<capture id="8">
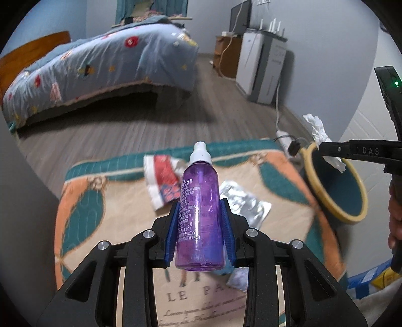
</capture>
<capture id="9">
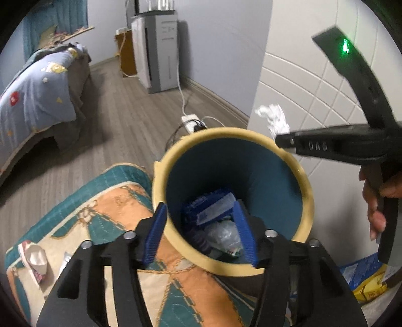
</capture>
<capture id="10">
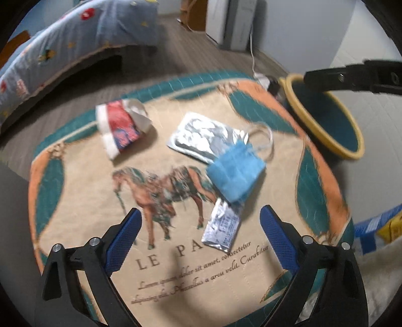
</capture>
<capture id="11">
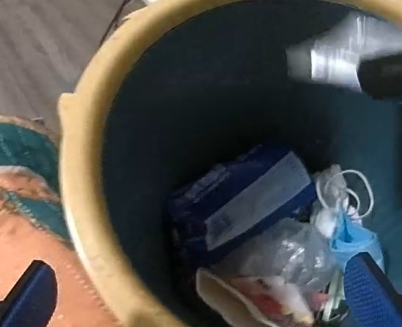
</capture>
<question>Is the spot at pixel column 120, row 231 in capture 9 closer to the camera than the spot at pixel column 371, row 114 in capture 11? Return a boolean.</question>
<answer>True</answer>
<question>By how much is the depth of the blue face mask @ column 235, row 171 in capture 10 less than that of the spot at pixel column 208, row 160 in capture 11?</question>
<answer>19.0cm</answer>
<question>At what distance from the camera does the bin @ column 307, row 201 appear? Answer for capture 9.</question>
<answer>20.3cm</answer>
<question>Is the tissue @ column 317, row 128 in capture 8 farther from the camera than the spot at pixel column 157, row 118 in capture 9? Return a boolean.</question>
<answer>False</answer>
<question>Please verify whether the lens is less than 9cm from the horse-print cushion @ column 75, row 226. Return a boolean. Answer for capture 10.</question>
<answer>False</answer>
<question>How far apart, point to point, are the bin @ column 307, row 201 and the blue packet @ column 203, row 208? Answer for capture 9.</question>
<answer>24.2cm</answer>
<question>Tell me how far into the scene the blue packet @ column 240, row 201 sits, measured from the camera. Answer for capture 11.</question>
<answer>34.2cm</answer>
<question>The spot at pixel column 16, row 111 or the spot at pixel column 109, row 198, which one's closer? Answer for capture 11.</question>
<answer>The spot at pixel column 109, row 198</answer>
